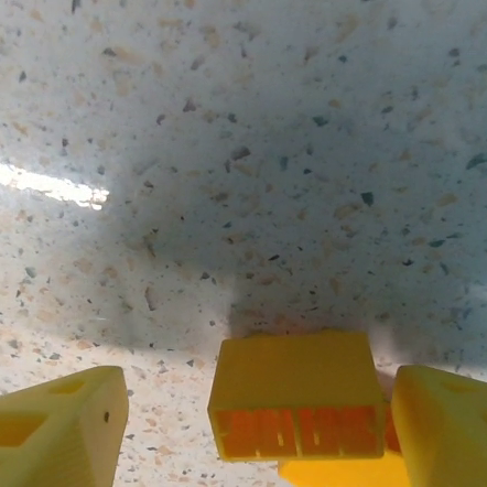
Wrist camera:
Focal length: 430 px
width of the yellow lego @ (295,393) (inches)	1.2
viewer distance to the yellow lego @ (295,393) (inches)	3.1
